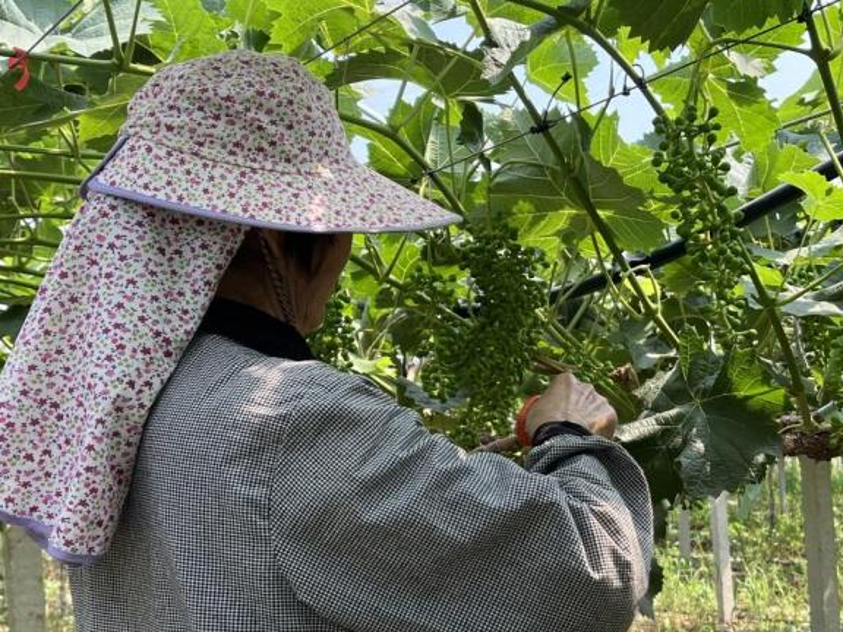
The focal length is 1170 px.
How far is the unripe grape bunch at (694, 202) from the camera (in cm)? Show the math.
Endpoints: (682, 110), (730, 328)
Actual span: about 27.7 cm
Apparent span = sqrt((730 - 682)^2 + (328 - 110)^2) = 223 px
Distance = focal length * actual span / apparent span = 1170 * 27.7 / 223 = 145.3 cm
